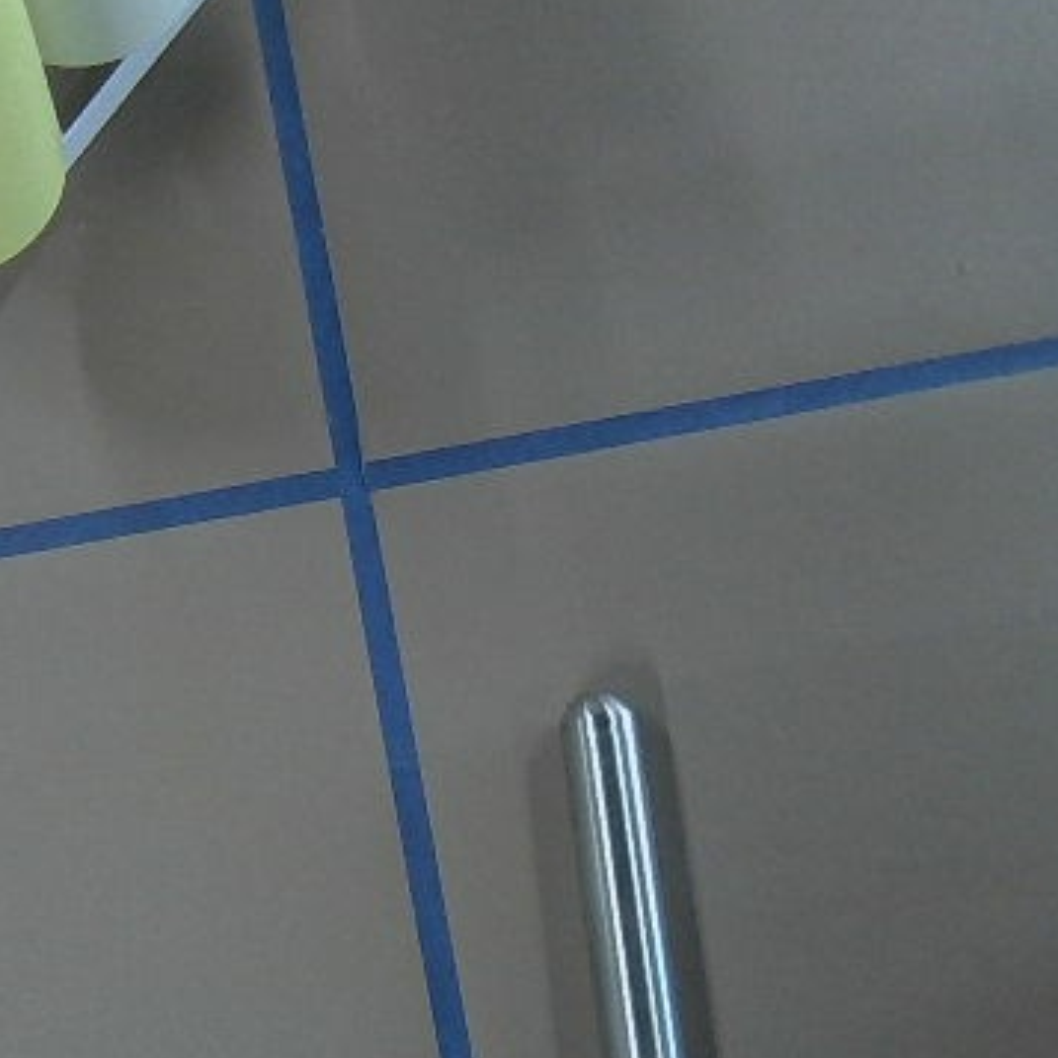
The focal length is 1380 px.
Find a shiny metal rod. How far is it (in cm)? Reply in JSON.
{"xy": [614, 819], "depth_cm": 41.4}
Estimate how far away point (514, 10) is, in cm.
45.5
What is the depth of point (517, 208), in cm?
44.9
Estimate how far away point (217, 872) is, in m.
0.434
